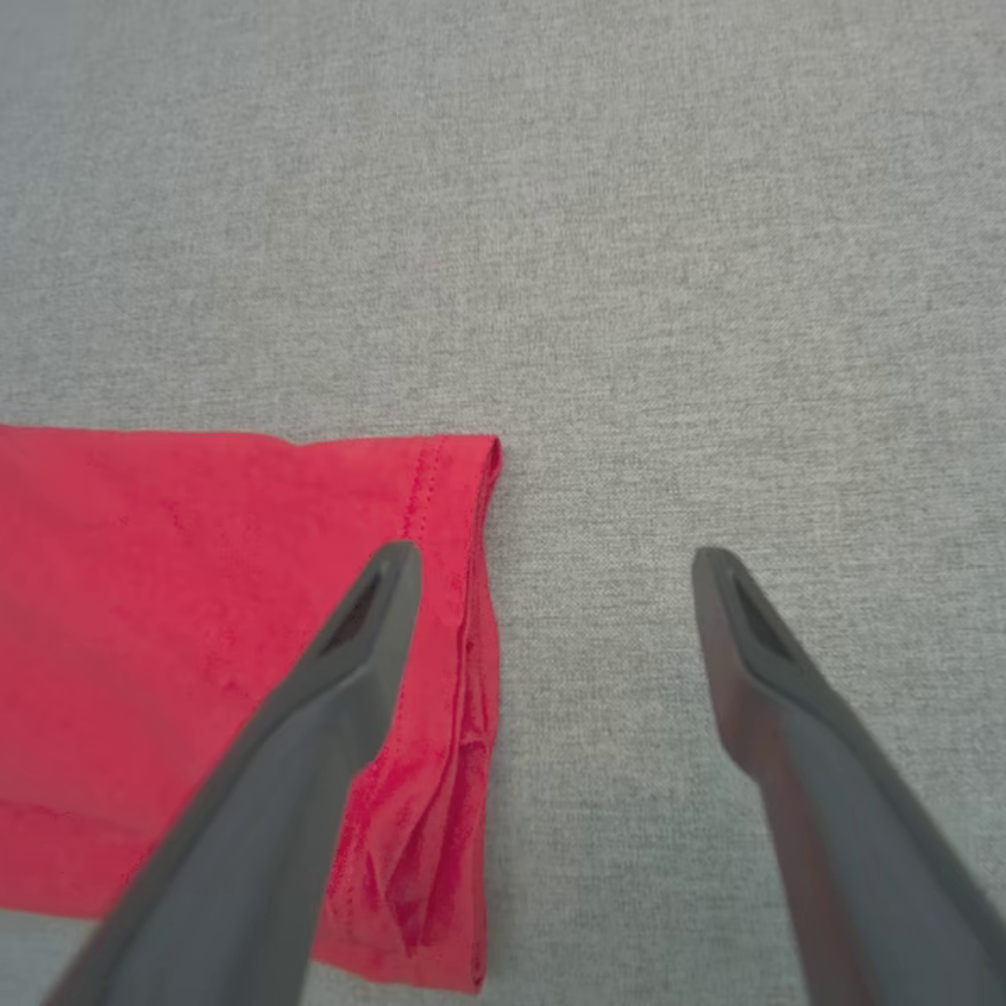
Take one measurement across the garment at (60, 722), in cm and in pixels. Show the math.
Physical size ≈ 12.9 cm
Endpoints: (54, 912), (71, 430)
Size in pixels = √((71 − 54)² + (912 − 430)²) = 482 px
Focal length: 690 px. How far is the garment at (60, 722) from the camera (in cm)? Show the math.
Depth = focal length × physical size ÷ size in pixels = 690 × 12.9 ÷ 482 = 18.5 cm
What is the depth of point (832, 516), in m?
0.16
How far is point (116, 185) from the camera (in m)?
0.23
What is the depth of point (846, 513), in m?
0.16
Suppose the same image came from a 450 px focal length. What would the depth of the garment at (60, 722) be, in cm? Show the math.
Depth = focal length × physical size ÷ size in pixels = 450 × 12.9 ÷ 482 = 12.0 cm
